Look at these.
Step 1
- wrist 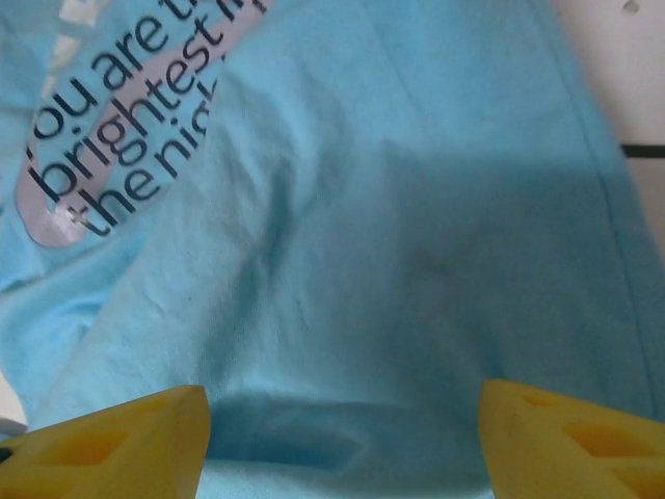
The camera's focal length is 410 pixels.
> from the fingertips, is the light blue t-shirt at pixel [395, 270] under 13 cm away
Yes.
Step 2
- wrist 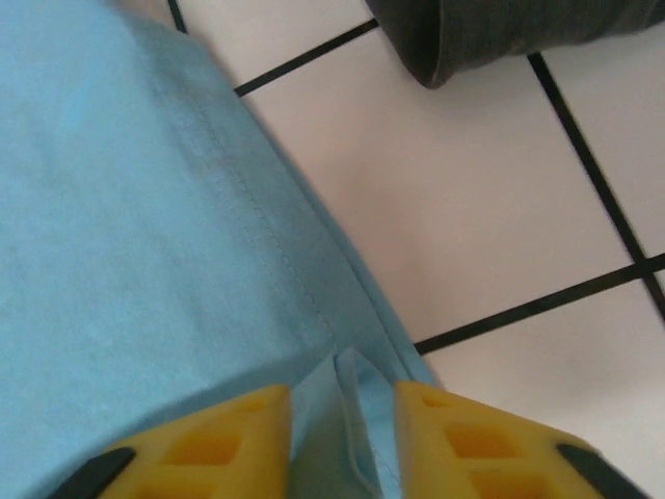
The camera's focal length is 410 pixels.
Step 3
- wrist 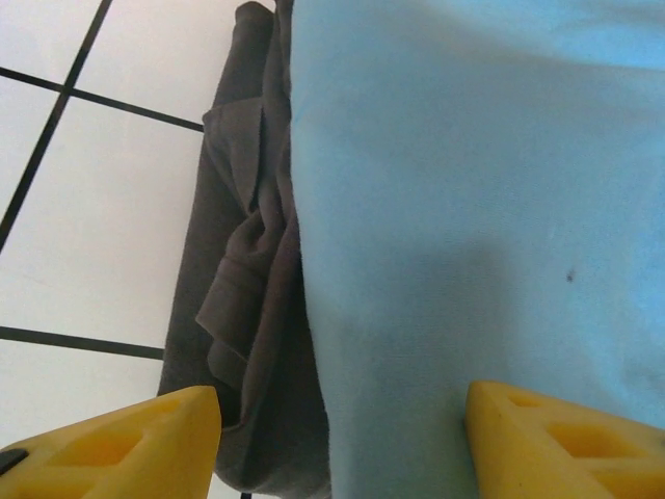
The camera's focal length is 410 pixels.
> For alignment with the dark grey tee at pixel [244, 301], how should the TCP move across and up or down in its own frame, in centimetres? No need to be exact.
Left 3 cm / up 0 cm.
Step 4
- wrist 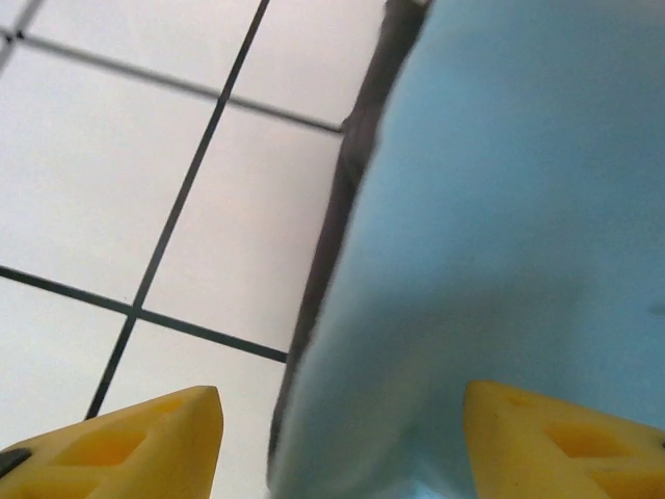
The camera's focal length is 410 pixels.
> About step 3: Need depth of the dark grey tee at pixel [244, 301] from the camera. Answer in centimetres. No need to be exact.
Around 13 cm.
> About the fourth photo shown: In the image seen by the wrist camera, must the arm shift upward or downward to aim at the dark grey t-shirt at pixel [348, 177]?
Up.
